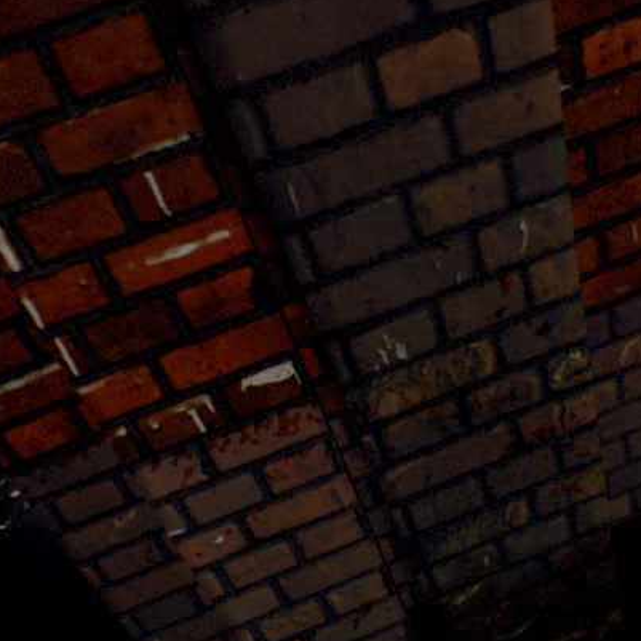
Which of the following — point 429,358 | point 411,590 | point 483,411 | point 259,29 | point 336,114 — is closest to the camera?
point 259,29

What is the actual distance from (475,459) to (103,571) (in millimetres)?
881

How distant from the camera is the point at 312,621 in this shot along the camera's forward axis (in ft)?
3.80

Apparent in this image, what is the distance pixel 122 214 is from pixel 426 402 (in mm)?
569

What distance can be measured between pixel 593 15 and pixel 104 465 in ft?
4.18

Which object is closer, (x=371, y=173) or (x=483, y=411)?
(x=371, y=173)

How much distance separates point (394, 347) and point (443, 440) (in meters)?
0.22

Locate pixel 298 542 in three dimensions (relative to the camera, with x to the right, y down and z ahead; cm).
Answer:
(-4, 45, 107)

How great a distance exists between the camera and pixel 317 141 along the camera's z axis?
67 cm

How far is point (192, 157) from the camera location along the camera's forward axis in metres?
0.75

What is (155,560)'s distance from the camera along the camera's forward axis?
123 centimetres

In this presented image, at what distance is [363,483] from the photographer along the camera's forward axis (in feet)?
3.82

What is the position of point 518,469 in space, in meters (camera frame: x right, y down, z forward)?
(0.38, 0.28, 0.97)

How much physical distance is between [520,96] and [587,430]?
631mm

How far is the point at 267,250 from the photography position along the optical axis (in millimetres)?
923

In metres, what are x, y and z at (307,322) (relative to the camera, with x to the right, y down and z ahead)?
(-0.02, 0.00, 0.99)

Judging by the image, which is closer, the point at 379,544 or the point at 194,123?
the point at 194,123

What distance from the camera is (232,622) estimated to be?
44.1 inches

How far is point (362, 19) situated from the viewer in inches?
24.4

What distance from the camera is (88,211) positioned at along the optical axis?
0.76 meters

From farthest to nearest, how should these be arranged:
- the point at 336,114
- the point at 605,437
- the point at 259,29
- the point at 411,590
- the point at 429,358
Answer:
the point at 411,590 > the point at 605,437 > the point at 429,358 > the point at 336,114 > the point at 259,29

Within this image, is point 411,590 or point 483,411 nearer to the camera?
point 483,411

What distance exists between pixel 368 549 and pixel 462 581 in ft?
0.66
